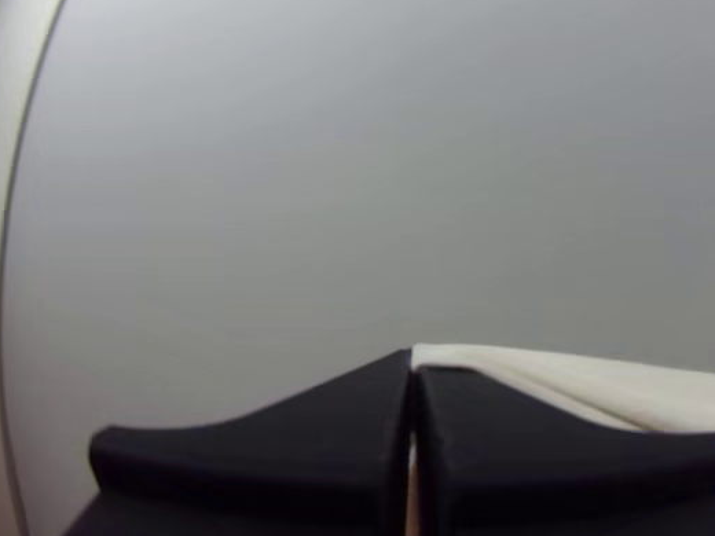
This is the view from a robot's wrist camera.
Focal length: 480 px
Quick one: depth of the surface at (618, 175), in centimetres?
39.9

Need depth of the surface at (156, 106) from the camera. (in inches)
22.3

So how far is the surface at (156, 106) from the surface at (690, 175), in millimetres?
639

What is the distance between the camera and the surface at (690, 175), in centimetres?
37.5

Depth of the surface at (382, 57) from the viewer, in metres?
0.481

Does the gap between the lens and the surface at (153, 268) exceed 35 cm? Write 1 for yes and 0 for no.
1

